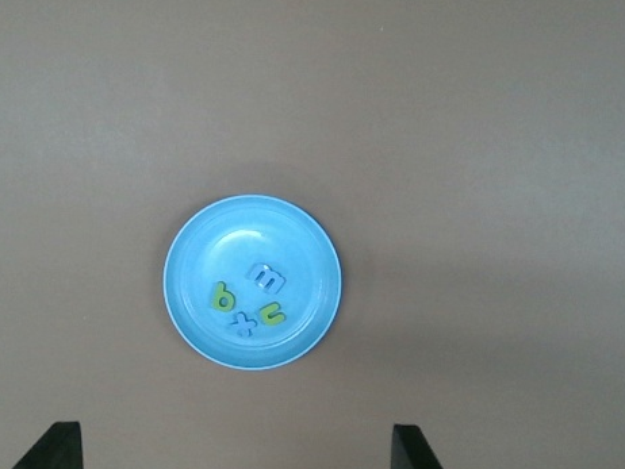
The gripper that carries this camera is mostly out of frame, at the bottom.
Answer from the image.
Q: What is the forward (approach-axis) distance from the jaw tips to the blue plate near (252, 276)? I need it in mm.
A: 446
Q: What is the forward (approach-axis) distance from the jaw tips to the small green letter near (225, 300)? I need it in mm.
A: 445
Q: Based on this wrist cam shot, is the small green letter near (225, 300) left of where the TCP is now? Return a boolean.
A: True
